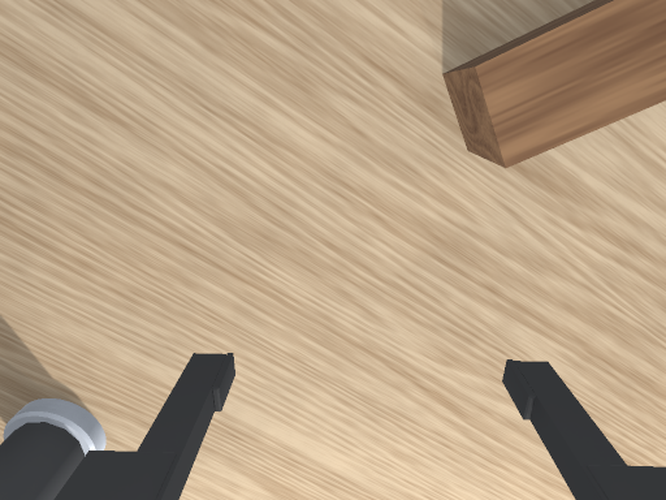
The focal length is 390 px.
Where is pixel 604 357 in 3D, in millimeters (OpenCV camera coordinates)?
(240, 95, 345)

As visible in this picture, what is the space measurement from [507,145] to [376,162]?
0.100 m

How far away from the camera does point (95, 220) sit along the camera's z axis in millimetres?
312

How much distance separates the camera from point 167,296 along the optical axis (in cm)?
33.5

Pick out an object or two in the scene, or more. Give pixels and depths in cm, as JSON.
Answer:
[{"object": "block", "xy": [562, 80], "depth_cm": 19.8}]

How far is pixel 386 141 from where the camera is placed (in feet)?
0.926

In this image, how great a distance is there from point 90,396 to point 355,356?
262 mm

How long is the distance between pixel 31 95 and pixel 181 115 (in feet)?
0.351

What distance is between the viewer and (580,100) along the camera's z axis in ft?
0.662

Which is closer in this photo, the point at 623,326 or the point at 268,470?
the point at 623,326

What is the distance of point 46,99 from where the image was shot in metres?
0.279

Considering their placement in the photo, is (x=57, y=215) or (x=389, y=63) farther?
(x=57, y=215)

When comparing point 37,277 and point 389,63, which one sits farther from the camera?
point 37,277

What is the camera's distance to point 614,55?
0.194 metres

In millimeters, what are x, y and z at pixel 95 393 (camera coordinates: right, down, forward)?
(-230, 139, 378)

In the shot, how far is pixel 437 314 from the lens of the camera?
0.334 meters

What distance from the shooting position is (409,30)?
10.08 inches

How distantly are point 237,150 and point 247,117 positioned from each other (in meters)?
0.025
